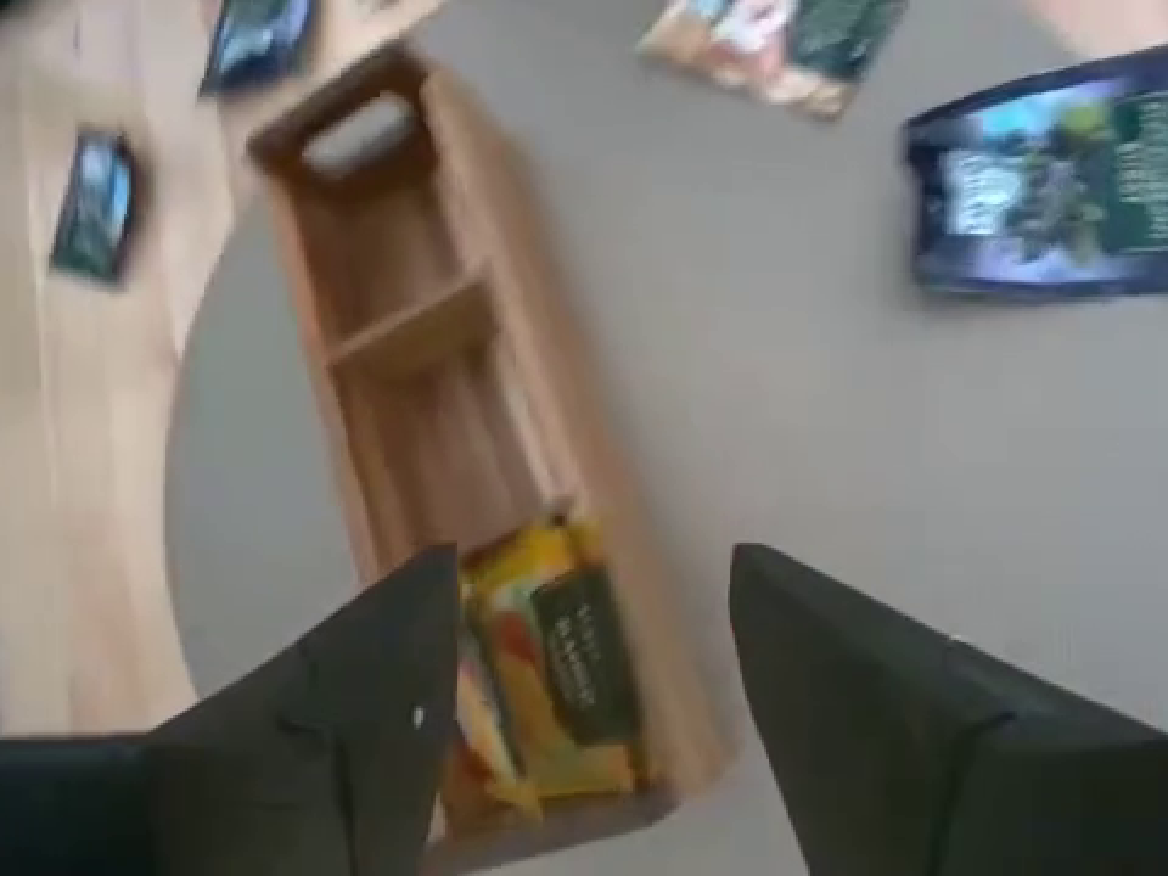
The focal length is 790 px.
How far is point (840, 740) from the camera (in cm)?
7.7
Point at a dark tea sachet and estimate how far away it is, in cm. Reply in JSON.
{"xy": [1062, 161], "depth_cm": 21.5}
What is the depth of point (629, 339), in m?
0.270
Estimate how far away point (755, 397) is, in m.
0.249
